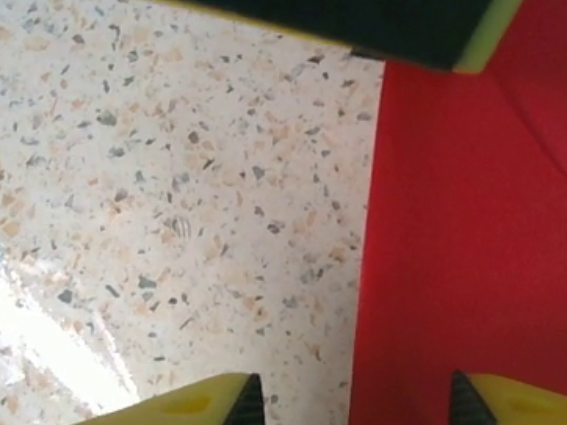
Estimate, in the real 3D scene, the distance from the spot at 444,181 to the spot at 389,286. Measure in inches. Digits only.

1.0

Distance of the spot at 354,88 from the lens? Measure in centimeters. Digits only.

13.3

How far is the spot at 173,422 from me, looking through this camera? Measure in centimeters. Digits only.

7.7

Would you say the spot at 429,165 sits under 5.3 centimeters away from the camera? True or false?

false

